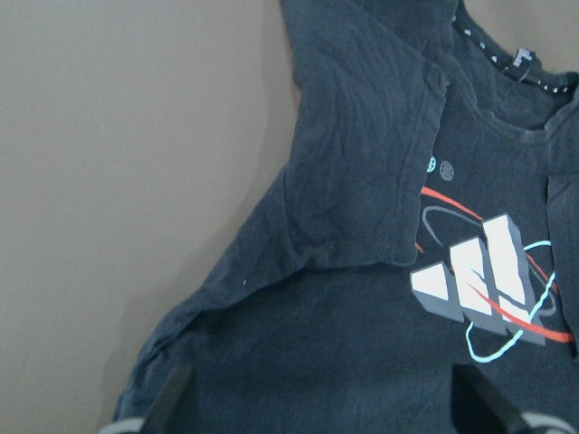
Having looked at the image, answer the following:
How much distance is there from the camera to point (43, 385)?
27.9cm

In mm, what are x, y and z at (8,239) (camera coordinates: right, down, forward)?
(-192, 14, 286)

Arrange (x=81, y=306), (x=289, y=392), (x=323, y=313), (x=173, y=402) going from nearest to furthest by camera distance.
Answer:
(x=173, y=402) → (x=81, y=306) → (x=289, y=392) → (x=323, y=313)

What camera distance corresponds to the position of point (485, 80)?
0.458 m

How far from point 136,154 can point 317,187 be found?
5.90 inches

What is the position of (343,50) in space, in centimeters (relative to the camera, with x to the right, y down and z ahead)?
(4.8, -15.2, 37.9)

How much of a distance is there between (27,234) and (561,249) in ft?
1.625

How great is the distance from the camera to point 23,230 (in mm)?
290

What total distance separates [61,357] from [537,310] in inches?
16.91

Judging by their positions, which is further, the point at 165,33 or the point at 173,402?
the point at 165,33

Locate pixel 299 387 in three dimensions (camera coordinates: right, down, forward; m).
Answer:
(0.008, 0.135, 0.338)

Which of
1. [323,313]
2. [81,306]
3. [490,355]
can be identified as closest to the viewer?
[81,306]

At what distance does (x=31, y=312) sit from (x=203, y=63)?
0.751ft

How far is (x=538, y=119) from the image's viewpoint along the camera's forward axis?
1.572 ft

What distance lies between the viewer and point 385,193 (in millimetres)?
387

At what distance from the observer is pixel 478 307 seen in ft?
1.314

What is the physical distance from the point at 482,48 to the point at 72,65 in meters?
0.407

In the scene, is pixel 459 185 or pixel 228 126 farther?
pixel 459 185

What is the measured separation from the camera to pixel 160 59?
0.339 m

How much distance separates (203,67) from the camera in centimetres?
35.1

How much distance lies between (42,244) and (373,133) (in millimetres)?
281

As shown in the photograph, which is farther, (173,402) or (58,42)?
(58,42)

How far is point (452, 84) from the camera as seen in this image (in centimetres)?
42.8
